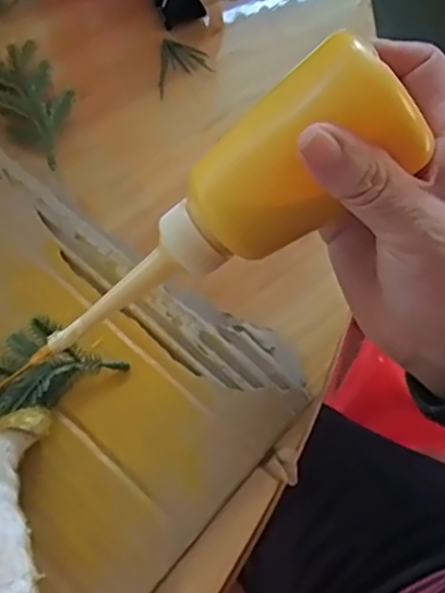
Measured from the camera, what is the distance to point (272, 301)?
0.33 m

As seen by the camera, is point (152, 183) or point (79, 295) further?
point (152, 183)

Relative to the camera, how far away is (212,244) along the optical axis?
250 mm

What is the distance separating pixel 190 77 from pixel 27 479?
0.799 ft

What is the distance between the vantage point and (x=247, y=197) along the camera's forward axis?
9.17 inches

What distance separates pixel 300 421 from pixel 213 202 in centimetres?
11.8

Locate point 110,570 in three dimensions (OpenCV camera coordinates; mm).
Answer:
(-45, 110, 276)

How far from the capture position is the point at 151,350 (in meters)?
0.31

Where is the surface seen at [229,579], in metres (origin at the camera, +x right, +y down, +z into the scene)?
(0.003, 0.116, 0.281)

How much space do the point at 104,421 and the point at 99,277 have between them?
71 mm

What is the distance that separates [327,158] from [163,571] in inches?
6.98

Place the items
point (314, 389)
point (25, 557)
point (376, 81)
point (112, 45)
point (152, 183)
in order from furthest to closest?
point (112, 45) > point (152, 183) > point (314, 389) > point (25, 557) > point (376, 81)

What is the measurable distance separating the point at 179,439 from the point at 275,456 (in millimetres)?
43

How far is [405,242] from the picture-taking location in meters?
0.23

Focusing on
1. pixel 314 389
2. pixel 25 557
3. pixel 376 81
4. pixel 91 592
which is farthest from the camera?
pixel 314 389

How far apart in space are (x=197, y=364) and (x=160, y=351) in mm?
18

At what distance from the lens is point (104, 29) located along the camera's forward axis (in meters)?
0.45

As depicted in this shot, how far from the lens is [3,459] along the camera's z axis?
0.27m

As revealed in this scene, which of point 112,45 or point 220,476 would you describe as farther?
point 112,45

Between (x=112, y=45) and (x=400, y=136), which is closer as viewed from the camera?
(x=400, y=136)

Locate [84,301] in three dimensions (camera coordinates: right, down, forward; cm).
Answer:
(-6.6, 0.2, 32.0)

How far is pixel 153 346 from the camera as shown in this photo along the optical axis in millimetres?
313

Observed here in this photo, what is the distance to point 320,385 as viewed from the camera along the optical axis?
31.4cm
